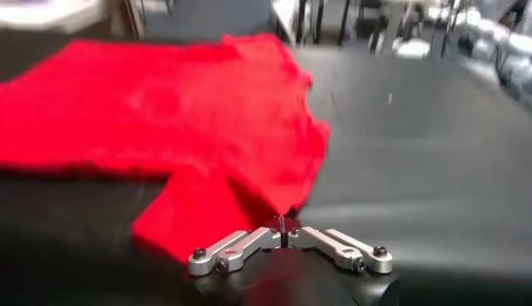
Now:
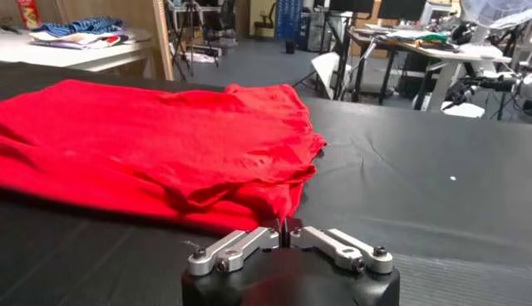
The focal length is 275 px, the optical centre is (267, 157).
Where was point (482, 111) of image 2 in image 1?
[428, 46]
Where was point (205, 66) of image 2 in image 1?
[158, 15]
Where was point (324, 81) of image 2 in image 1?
[285, 24]
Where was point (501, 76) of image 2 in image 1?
[439, 19]
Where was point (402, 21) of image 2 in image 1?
out of view
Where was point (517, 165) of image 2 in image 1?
[431, 87]
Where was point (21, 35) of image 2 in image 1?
out of view
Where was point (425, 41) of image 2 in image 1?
out of view
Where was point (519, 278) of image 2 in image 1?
[416, 144]
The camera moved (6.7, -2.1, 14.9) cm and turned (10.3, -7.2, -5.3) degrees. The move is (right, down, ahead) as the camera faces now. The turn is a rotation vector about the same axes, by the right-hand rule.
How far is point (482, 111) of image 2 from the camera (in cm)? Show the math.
In image 1: (428, 46)
Lens distortion: small
Corrected for the turn = (428, 46) rotated by (-10.3, 7.2, 5.3) degrees = (476, 110)
Disparity in x = 476 - 482 = -6 px, too small to triangulate
Depth: about 237.7 cm
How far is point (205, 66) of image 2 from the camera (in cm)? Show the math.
In image 1: (158, 15)
Lens distortion: small
Corrected for the turn = (158, 15) rotated by (-10.3, 7.2, 5.3) degrees = (212, 70)
Disparity in x = 212 - 205 = 7 px, too small to triangulate
Depth: about 416.8 cm
